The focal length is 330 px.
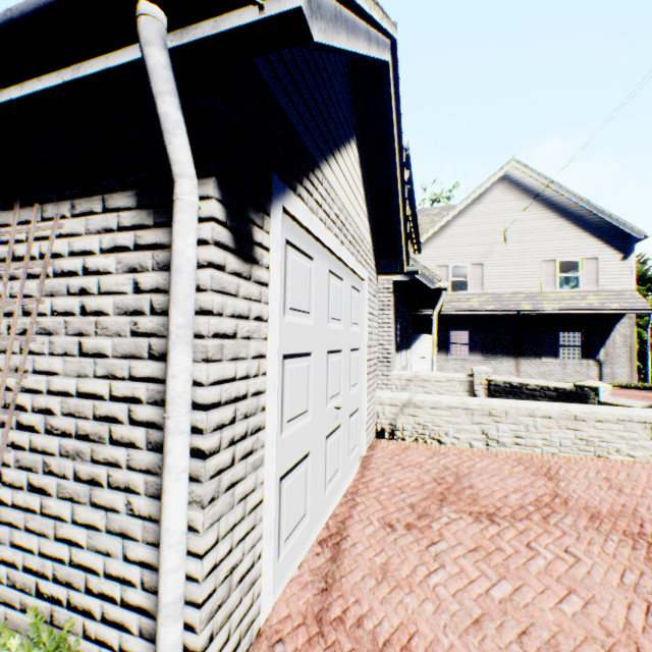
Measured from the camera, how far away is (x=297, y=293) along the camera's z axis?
2.80 m

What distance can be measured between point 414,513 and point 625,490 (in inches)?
115

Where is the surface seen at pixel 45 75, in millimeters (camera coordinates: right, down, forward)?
(-1529, -1362, 1775)

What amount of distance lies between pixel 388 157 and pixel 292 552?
5262 mm

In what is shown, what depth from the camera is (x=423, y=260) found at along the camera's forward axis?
18234mm

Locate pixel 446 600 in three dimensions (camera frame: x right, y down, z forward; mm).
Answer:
(1070, 2433, 2889)

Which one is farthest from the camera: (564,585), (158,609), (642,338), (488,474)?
(642,338)

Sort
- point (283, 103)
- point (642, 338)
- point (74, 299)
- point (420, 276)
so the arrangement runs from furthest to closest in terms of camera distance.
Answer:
point (642, 338) > point (420, 276) > point (283, 103) > point (74, 299)

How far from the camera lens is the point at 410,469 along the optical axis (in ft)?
17.1

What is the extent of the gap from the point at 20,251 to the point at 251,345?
160 cm

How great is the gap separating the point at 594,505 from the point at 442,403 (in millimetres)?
2351

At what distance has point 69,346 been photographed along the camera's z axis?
1899mm

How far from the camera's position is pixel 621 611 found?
2721 mm

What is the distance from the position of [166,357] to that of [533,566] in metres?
3.93

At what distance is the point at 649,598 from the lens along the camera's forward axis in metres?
2.82

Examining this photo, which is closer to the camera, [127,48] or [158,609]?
[158,609]

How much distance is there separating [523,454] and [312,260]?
502 cm

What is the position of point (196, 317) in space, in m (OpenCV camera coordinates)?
(-0.65, -0.04, 1.64)

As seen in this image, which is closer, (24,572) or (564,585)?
(24,572)

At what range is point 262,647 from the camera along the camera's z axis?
2.15 metres

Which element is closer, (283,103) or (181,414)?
(181,414)

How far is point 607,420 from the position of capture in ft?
16.9

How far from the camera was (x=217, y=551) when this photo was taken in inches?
65.9
